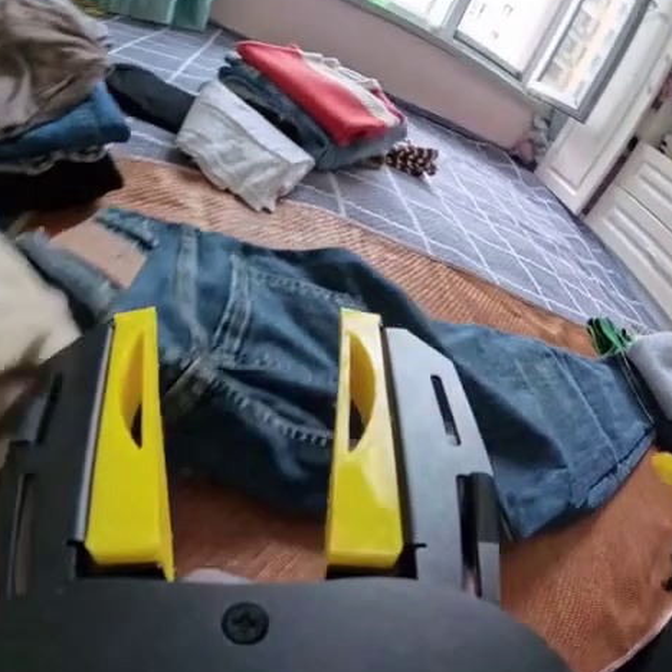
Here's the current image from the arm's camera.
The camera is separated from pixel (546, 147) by 2.87 m.
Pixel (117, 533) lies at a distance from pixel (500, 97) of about 3.55 m.
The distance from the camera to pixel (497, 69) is 2.66 m.
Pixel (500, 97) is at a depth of 2.75 m.
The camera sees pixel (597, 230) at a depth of 2.45 m.
